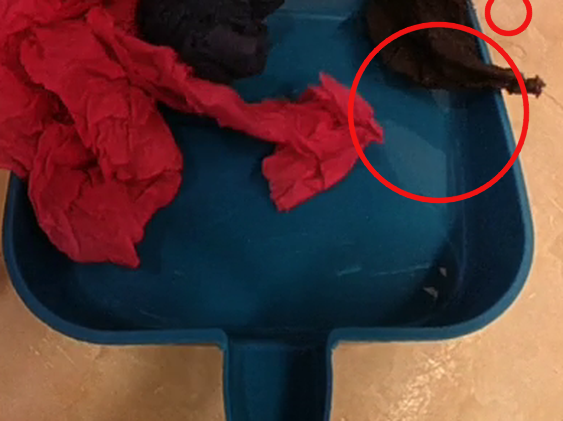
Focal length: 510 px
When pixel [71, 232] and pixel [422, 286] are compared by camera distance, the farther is pixel [422, 286].
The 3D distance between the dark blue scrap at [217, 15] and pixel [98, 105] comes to 0.034 metres.
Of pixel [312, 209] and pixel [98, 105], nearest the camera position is pixel [98, 105].
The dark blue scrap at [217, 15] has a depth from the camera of 0.109 metres.
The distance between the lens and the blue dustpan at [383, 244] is 0.127 metres.
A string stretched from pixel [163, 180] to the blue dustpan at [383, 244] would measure 0.056 metres.
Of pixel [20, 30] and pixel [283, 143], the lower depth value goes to pixel [20, 30].
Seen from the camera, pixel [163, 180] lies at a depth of 0.113 metres.
